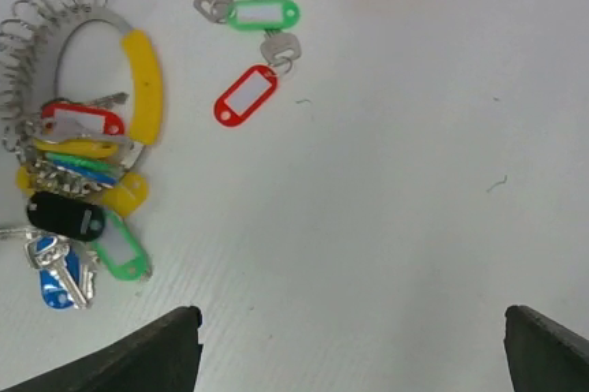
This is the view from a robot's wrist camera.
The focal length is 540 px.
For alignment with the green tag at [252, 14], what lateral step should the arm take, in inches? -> 2.7 in to the left, more or less.
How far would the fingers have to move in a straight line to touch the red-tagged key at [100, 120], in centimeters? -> Around 26.8 cm to the red-tagged key at [100, 120].
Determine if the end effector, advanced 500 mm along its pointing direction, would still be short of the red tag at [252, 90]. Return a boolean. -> false
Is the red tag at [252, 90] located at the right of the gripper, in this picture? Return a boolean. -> false
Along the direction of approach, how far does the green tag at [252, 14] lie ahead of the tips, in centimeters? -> Roughly 26.4 cm ahead of the tips.
